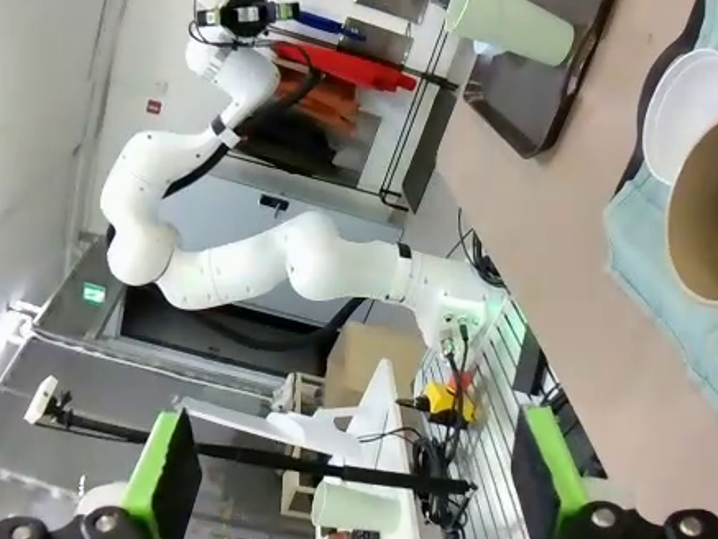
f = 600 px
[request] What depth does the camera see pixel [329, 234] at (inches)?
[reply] Approximately 41.8 in.
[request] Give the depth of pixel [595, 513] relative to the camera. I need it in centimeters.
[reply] About 10.0 cm.
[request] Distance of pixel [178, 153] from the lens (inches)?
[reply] Pixel [178, 153] sits about 41.0 in away.
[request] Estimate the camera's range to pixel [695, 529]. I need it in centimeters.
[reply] 9.0 cm from the camera.
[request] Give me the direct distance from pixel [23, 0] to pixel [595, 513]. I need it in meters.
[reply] Just about 3.170 m.
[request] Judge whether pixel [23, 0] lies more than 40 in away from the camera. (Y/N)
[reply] Y.
